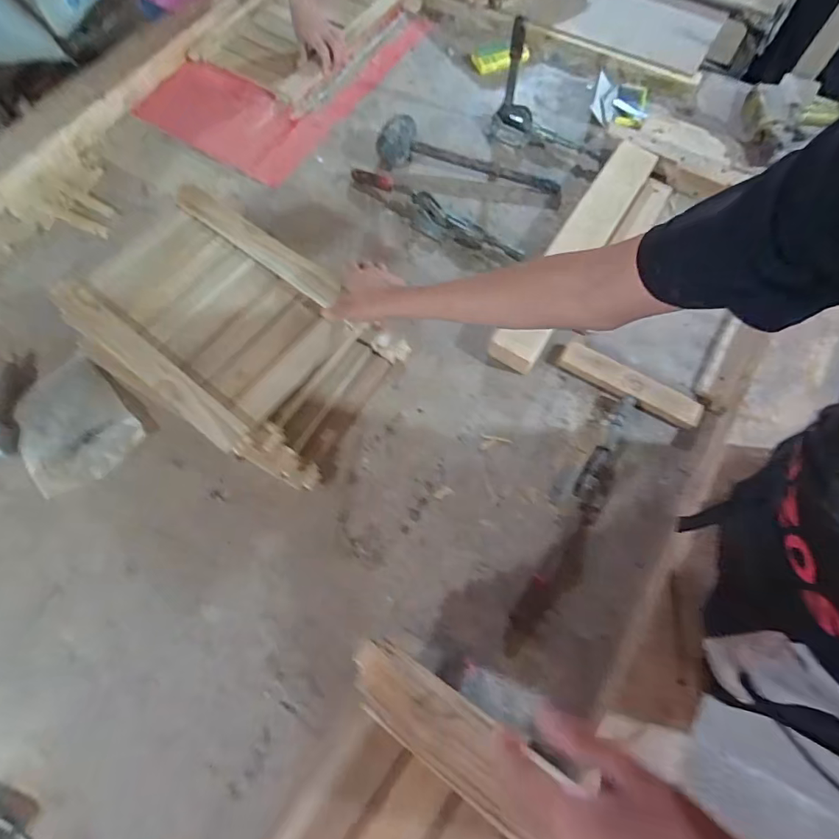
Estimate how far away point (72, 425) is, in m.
0.73
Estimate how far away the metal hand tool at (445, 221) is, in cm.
89.8
